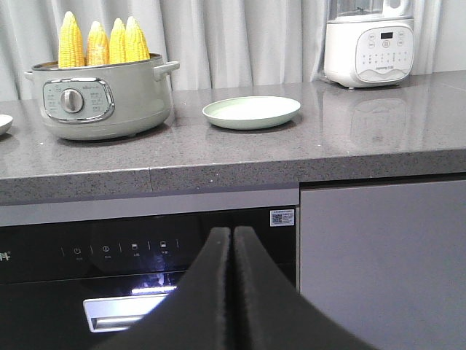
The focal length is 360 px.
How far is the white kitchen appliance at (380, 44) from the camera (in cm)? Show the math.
Real span ≈ 21.8 cm
Edges: (325, 44), (413, 44)
Span in pixels = 413 - 325 = 88 px
Depth = focal length * real span / span in pixels = 360 * 21.8 / 88 = 89.2 cm
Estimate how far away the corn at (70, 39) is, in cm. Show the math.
Real span ≈ 4.0 cm
Edges: (60, 39), (81, 39)
Span in pixels = 81 - 60 = 21 px
Depth = focal length * real span / span in pixels = 360 * 4.0 / 21 = 68.6 cm
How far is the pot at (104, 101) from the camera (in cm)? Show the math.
Real span ≈ 12.3 cm
Edges: (101, 65), (107, 137)
Span in pixels = sqrt((107 - 101)^2 + (137 - 65)^2) = 72 px
Depth = focal length * real span / span in pixels = 360 * 12.3 / 72 = 61.5 cm
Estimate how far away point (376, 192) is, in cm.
56.9
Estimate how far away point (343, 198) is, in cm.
57.4
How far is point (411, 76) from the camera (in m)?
1.087
